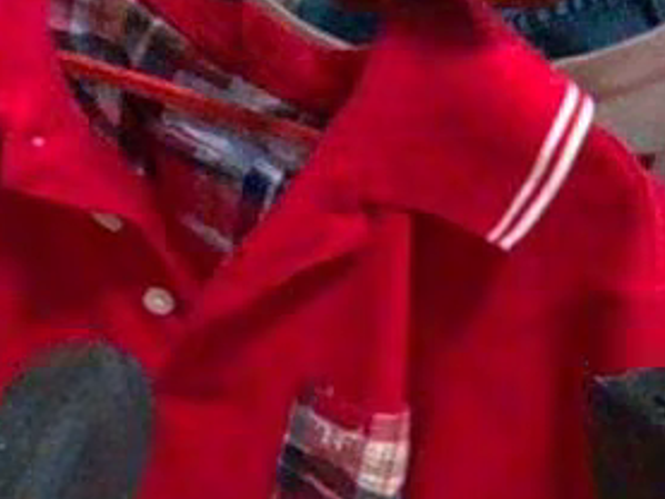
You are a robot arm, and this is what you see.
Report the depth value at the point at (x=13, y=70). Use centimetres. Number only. 28
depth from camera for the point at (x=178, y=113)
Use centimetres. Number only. 33
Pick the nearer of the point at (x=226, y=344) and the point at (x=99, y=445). point at (x=99, y=445)
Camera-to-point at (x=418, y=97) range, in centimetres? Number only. 27
